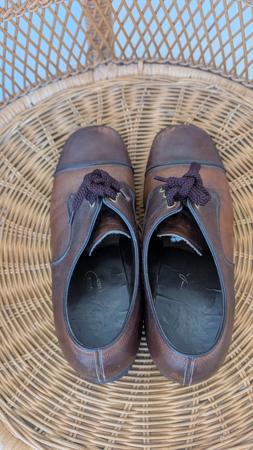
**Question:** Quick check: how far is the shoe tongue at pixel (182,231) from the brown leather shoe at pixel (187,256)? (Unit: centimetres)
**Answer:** 4.2 centimetres

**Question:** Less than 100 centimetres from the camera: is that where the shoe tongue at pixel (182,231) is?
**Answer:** yes

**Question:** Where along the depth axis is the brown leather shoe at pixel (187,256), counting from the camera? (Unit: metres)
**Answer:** 0.519 metres

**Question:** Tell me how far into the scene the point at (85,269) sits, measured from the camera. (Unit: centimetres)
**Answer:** 50.6 centimetres

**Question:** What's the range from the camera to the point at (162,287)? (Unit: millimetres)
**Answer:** 501 millimetres

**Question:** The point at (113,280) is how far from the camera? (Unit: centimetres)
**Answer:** 50.7 centimetres

